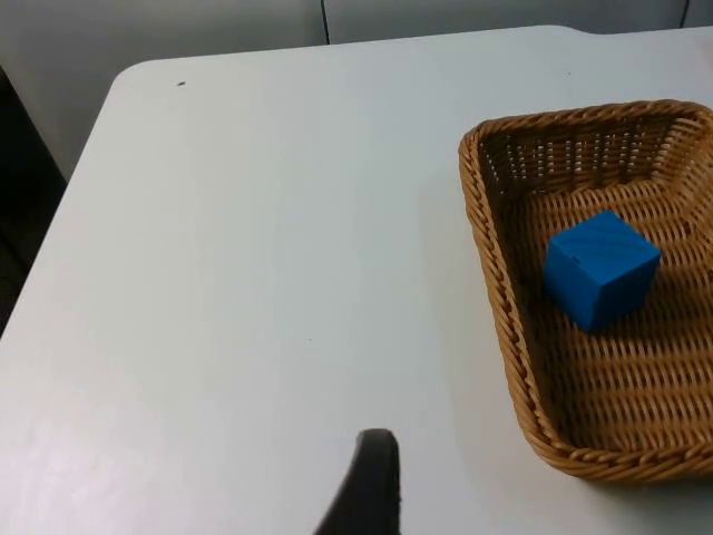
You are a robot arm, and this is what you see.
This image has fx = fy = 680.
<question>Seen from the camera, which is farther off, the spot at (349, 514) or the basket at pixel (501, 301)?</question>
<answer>The basket at pixel (501, 301)</answer>
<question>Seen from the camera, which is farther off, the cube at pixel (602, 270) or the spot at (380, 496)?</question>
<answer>The cube at pixel (602, 270)</answer>
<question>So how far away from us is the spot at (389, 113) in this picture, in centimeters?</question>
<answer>68.1 cm</answer>
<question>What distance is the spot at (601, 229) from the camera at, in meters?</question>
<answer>0.457 m</answer>
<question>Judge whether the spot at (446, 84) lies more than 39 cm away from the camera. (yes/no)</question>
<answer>Yes</answer>
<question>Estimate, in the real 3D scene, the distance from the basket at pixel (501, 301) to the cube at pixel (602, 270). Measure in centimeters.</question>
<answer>6.8 cm</answer>
